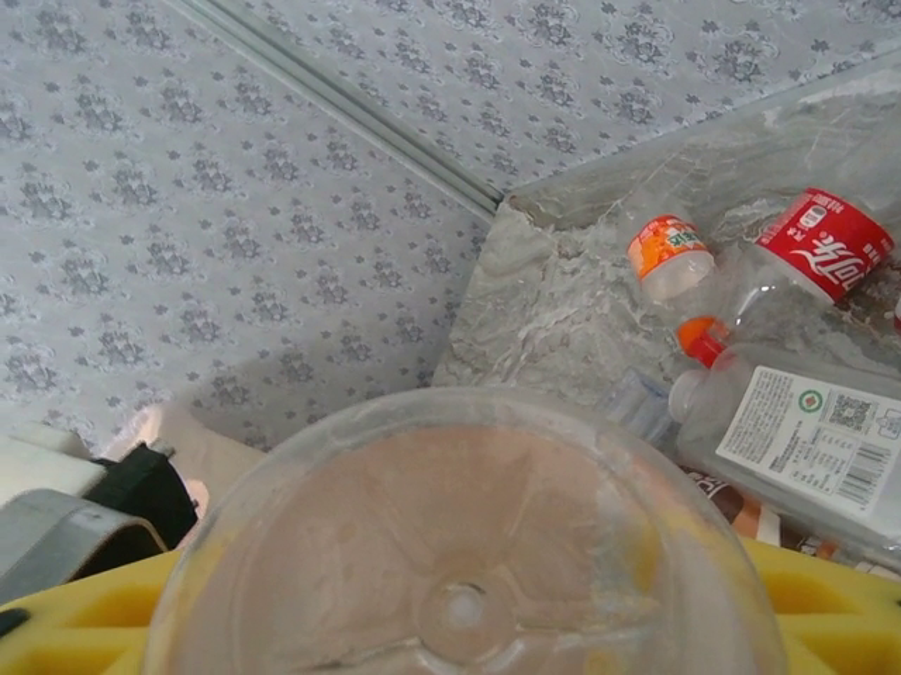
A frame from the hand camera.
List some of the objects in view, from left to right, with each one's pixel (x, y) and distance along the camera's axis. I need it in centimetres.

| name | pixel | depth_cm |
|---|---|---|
| plastic bottle with orange label | [668, 255] | 43.0 |
| clear bottle with white label | [817, 442] | 28.8 |
| plastic bottle with red label | [825, 242] | 32.5 |

